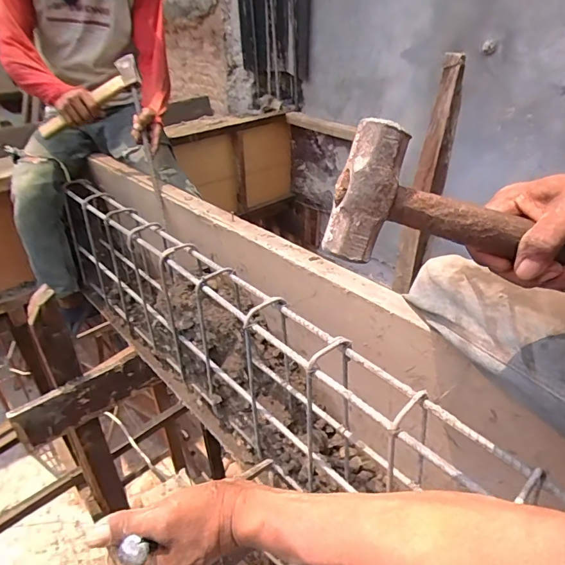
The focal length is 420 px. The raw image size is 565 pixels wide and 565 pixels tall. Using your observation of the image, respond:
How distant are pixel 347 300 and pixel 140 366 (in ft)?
2.281

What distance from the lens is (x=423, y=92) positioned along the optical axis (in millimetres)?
1386

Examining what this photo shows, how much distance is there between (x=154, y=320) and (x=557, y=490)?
867 mm

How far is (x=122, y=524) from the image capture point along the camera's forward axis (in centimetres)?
31.8

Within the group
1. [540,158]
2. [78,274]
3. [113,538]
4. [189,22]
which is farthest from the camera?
[189,22]

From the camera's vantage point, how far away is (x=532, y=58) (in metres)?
1.054

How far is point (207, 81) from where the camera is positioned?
2088 millimetres

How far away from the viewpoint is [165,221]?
1053 millimetres

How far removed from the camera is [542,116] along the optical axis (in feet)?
3.673

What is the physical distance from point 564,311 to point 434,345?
0.574ft

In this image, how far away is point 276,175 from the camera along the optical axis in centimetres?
184.1

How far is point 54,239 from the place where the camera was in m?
1.216

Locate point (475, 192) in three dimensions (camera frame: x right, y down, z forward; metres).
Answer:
(0.583, -0.271, 1.267)

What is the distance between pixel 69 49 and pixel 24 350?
4.895 ft

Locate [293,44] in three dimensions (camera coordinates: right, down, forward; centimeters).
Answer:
(4.4, -93.4, 164.6)

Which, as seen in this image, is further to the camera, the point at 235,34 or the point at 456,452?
the point at 235,34

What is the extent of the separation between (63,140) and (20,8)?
13.20 inches

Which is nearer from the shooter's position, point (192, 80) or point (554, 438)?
point (554, 438)

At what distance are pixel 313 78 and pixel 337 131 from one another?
0.244 m

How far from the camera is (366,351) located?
0.691m

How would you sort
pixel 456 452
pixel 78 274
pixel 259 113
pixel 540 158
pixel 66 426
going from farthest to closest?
pixel 259 113
pixel 78 274
pixel 540 158
pixel 66 426
pixel 456 452

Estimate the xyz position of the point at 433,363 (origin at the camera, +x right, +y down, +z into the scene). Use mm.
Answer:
(218, 116, 605)

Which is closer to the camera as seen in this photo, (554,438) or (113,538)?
(113,538)
